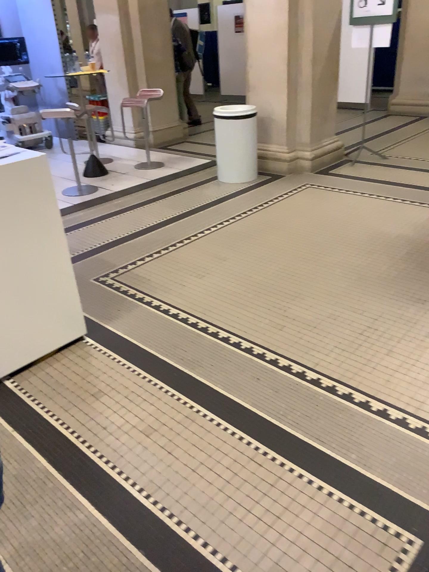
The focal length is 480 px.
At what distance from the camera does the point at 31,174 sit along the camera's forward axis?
6.93 feet

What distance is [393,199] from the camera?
14.4ft

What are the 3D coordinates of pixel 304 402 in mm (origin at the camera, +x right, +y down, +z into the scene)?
(386, 514, 2078)

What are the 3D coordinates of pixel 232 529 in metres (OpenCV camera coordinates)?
(0.06, 0.80, 1.55)

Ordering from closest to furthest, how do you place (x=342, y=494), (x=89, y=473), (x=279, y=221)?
(x=342, y=494)
(x=89, y=473)
(x=279, y=221)

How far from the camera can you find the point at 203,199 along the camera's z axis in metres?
4.68

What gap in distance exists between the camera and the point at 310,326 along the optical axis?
8.52ft

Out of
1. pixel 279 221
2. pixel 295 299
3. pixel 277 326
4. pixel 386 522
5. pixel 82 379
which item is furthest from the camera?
pixel 279 221

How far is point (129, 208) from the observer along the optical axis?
459cm

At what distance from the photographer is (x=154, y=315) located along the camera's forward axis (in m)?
2.81

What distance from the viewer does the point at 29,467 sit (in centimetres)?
182

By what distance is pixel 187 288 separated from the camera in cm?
306

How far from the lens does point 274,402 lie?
2.09 meters

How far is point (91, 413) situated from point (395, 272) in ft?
6.80

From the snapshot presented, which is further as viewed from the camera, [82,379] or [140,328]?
[140,328]

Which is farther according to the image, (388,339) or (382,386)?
(388,339)

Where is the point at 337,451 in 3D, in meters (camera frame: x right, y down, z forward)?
(0.47, 0.64, 1.82)

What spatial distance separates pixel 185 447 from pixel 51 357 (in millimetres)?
966

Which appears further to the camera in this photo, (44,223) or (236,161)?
(236,161)

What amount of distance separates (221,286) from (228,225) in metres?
1.08

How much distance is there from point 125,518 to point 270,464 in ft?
1.81

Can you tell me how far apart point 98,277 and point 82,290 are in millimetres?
196

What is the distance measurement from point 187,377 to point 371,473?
0.92 meters
